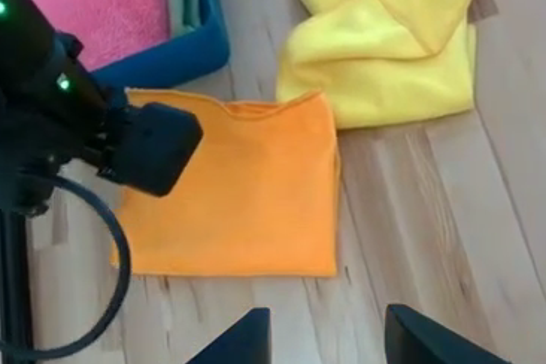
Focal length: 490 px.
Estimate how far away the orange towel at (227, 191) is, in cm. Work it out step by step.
Real size ≈ 14.9 cm
Opposite edges: (226, 274), (229, 103)
Apparent size = √((229 - 226)² + (274 - 103)²) = 171 px
Depth = focal length · real size / apparent size = 490 · 14.9 / 171 = 42.7 cm
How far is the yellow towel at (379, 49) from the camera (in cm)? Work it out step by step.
Real size ≈ 15.6 cm
Opposite edges: (285, 49), (473, 49)
Apparent size = 473 - 285 = 188 px
Depth = focal length · real size / apparent size = 490 · 15.6 / 188 = 40.7 cm
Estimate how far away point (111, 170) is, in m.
0.329
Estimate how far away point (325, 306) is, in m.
0.398
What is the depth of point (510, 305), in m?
0.362
